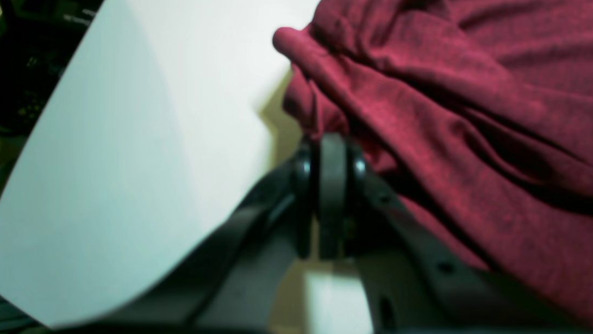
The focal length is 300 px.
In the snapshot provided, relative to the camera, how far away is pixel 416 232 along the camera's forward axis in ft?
0.231

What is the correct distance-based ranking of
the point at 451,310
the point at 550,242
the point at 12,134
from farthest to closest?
1. the point at 12,134
2. the point at 550,242
3. the point at 451,310

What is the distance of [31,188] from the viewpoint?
18.4 centimetres

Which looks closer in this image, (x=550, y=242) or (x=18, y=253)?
(x=550, y=242)

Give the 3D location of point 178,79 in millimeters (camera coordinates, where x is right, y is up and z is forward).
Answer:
(-70, 52, 184)

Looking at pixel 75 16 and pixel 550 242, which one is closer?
pixel 550 242

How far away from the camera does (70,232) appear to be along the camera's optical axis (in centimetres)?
17.0

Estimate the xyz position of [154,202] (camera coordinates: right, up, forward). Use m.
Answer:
(-0.075, -0.019, 0.164)

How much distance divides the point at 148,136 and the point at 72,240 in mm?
68

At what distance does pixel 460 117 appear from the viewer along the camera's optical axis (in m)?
0.133

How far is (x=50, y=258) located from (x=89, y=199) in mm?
36

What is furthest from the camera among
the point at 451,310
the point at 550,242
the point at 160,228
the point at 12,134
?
the point at 12,134

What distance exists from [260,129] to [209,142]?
29mm

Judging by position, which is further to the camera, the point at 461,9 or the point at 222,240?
the point at 461,9

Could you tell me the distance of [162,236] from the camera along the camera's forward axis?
158 millimetres

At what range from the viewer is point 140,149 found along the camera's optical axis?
0.576ft

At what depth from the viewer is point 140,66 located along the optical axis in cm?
19.3

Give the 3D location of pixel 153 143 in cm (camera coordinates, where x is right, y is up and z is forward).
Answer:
(-8.0, 1.3, 17.5)

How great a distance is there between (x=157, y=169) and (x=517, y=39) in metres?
0.205

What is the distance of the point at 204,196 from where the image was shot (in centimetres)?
15.9

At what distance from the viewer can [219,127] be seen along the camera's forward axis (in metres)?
0.169

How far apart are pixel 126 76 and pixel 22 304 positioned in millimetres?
137

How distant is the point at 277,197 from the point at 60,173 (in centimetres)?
16.3
